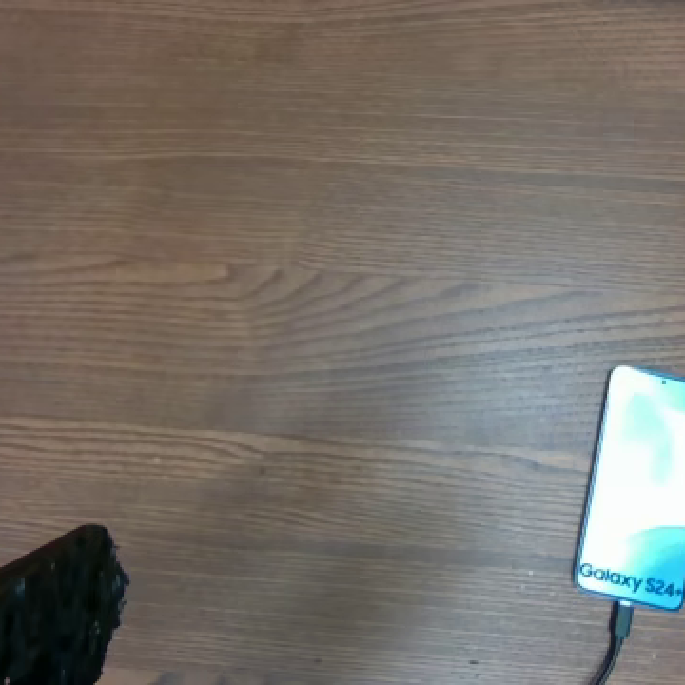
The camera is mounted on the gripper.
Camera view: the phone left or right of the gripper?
right

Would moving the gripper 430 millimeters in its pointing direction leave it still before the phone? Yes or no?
no

